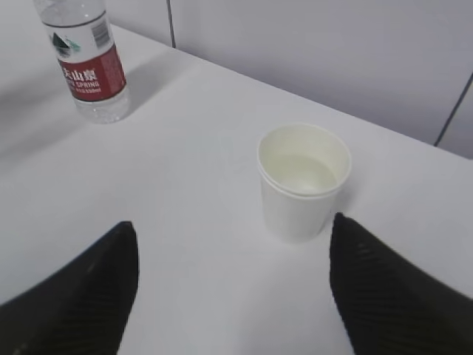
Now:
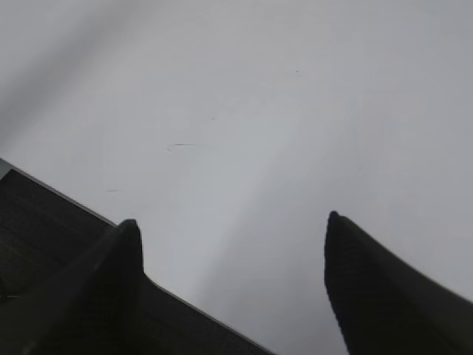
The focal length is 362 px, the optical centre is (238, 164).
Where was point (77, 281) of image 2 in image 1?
on the gripper
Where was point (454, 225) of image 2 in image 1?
out of view
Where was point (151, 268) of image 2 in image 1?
out of view
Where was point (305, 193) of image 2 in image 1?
out of view
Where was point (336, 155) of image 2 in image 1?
out of view
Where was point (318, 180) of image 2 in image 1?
out of view
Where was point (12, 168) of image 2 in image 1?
out of view
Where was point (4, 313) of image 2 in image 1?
on the gripper
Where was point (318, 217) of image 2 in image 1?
out of view
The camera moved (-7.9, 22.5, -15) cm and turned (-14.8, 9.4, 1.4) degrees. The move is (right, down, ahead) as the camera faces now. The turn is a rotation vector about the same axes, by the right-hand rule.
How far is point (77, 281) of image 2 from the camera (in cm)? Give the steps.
Match in image 1: it moves with the camera, so can't triangulate
Estimated depth ≈ 8.1 cm
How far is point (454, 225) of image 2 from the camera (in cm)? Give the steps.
Match in image 1: out of view, so can't triangulate
Estimated depth ≈ 34.1 cm
